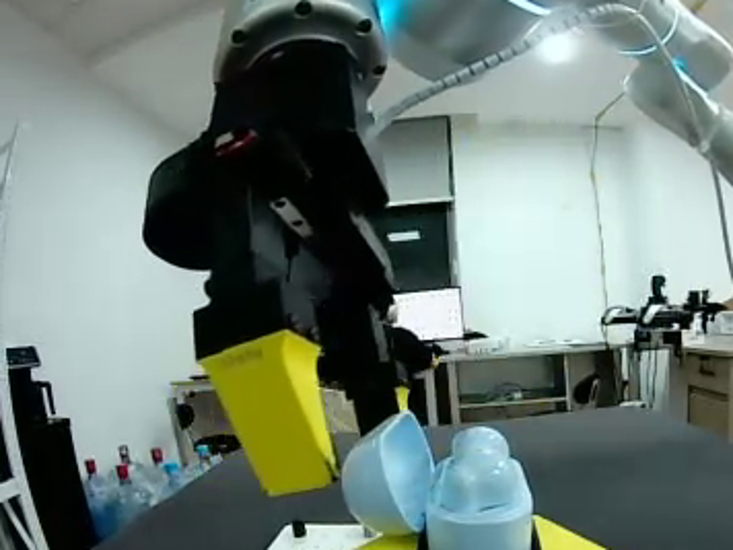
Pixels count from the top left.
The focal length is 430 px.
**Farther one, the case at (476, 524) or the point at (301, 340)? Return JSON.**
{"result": "point at (301, 340)"}

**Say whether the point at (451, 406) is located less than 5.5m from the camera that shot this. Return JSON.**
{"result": true}

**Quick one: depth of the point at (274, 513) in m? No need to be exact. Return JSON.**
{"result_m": 0.4}

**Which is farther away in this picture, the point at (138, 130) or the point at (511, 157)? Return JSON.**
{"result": "point at (511, 157)"}

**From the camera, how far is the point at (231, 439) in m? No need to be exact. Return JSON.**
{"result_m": 2.2}

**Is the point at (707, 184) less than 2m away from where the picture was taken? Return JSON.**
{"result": false}

